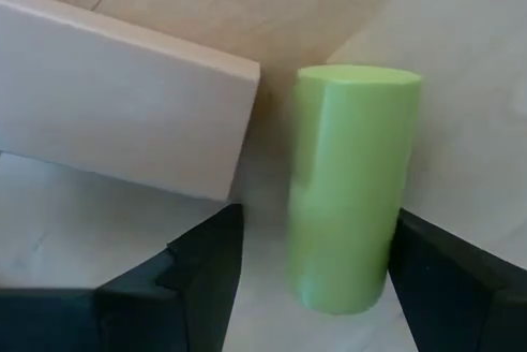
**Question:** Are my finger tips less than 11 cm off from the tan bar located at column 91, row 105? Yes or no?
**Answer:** yes

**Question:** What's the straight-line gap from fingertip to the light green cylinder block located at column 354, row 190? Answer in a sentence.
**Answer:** Distance from the claw tips to the light green cylinder block located at column 354, row 190 is estimated at 3.1 cm.

